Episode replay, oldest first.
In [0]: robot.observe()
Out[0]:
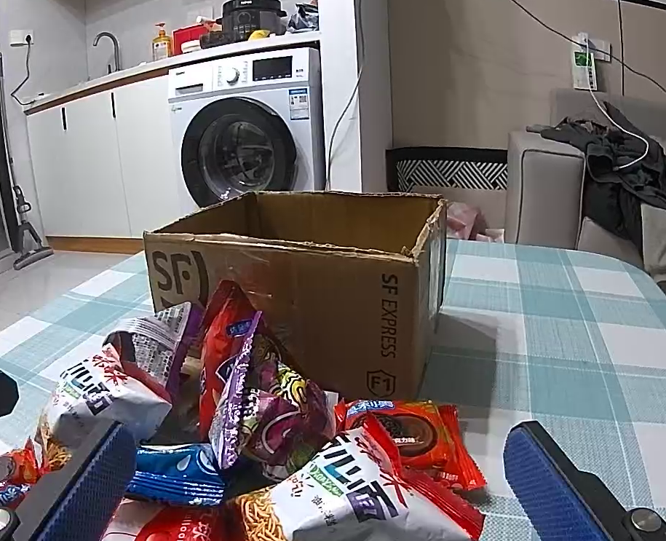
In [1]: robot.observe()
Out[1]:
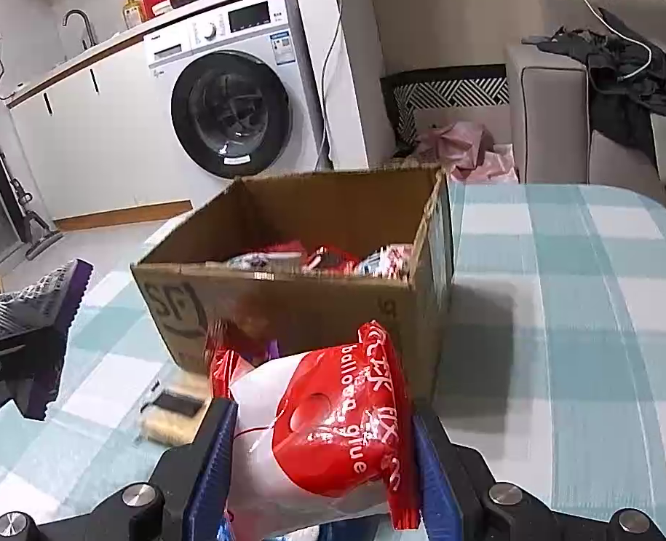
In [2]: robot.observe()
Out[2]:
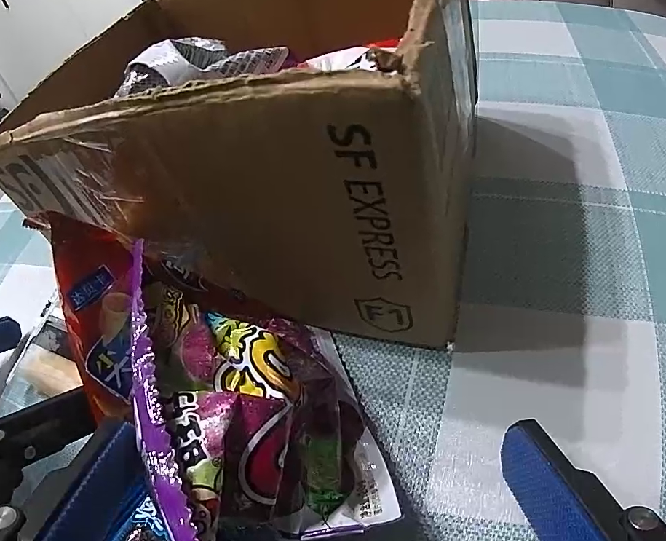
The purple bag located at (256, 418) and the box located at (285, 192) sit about 54 millimeters from each other.
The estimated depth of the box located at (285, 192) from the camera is 109 millimeters.
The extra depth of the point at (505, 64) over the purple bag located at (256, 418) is 177 millimeters.
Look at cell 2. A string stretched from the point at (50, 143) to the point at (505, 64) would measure 281 millimeters.
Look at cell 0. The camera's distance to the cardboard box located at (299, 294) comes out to 264 millimeters.
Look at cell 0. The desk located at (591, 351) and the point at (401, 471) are 245 millimeters apart.
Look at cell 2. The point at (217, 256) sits 146 millimeters from the camera.
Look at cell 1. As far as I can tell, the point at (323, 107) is 1576 millimeters from the camera.
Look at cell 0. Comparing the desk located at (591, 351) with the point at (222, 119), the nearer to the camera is the desk located at (591, 351).
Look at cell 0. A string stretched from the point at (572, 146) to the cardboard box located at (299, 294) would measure 1231 millimeters.
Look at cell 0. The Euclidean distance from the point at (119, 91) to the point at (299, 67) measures 1110 millimeters.
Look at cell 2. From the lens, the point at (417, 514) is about 118 millimeters away.
